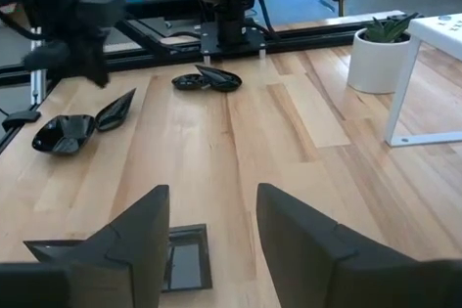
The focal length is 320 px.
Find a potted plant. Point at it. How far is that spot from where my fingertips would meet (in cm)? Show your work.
Where the fingertips would meet: pixel (217, 197), depth ≈ 10.9 cm
Potted plant: pixel (381, 41), depth ≈ 43.2 cm
Forward = object depth - fingertip depth = 43.2 - 10.9 = 32.3 cm
Right of the fingertips ≈ 25.7 cm
Down from the fingertips ≈ -15.8 cm
Straight-line distance = sqrt(forward^2 + right^2 + down^2) = sqrt(32.3^2 + 25.7^2 + (-15.8)^2) = 44.2 cm
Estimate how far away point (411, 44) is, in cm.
29.5
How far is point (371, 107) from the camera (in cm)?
43.1
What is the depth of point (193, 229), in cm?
29.6
